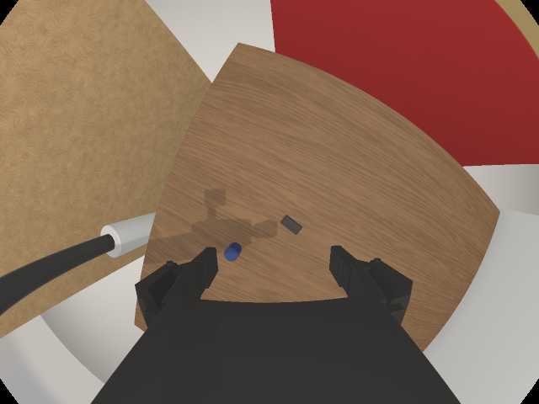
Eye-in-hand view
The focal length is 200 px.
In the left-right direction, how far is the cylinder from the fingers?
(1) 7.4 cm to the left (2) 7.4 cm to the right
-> 1
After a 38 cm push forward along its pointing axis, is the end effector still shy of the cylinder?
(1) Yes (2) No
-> 2
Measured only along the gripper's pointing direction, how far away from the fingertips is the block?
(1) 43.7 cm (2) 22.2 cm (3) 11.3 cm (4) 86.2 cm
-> 2
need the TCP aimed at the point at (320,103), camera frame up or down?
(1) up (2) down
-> 1
